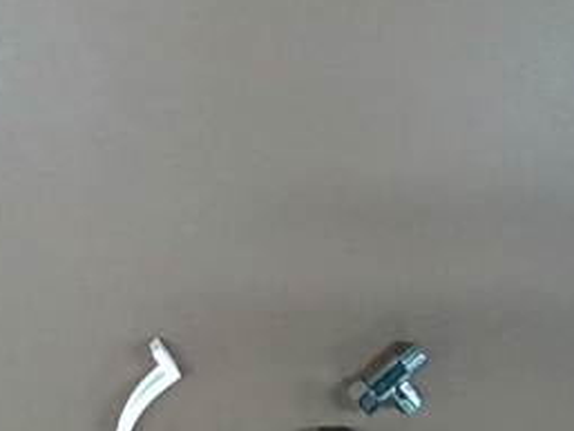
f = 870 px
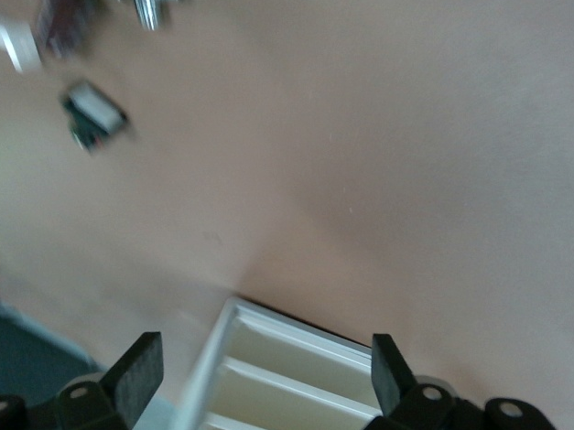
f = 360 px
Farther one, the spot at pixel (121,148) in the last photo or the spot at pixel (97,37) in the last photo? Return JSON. {"value": "spot at pixel (121,148) in the last photo"}
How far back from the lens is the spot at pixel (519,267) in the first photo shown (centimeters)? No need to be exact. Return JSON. {"value_cm": 65}
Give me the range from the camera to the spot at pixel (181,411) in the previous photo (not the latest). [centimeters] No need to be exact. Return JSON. {"value_cm": 62}
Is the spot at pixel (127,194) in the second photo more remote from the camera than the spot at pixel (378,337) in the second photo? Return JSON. {"value": true}
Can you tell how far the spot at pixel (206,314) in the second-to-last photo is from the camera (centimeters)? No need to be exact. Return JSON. {"value_cm": 62}
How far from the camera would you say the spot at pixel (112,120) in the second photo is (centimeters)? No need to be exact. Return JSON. {"value_cm": 35}
